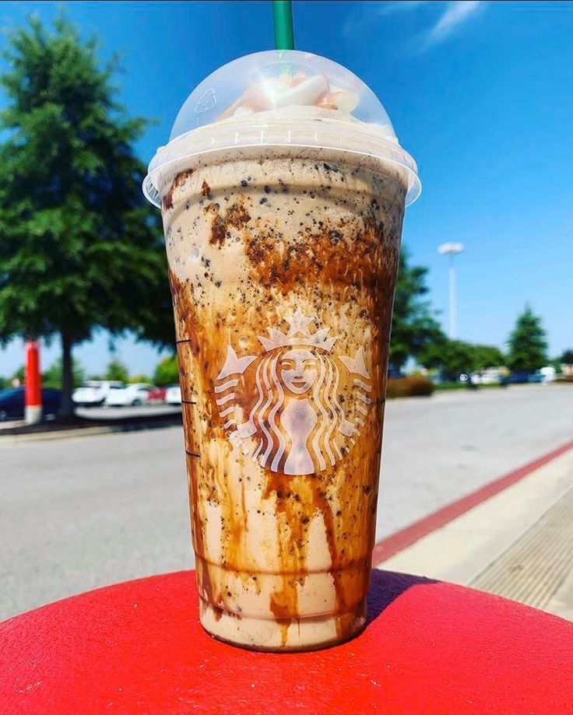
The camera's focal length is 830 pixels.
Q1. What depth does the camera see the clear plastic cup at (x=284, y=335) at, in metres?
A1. approx. 0.301 metres

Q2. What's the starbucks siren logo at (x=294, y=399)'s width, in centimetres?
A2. approx. 5.7 centimetres

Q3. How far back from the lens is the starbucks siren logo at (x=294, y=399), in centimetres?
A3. approx. 30.1 centimetres

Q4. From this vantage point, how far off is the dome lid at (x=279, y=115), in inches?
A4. approx. 11.9 inches

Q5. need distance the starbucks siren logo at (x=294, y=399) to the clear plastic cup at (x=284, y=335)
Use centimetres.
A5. approx. 2.3 centimetres

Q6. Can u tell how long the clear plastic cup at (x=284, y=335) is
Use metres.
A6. approx. 0.217 metres

